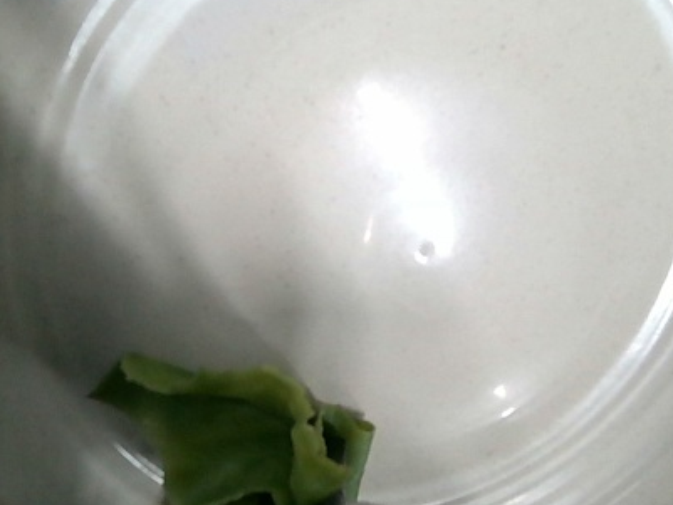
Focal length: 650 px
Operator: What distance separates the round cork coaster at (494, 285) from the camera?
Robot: I'd need a view that shows the round cork coaster, and this one doesn't.
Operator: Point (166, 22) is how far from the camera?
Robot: Roughly 4.6 inches.
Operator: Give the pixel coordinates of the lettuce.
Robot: (237, 438)
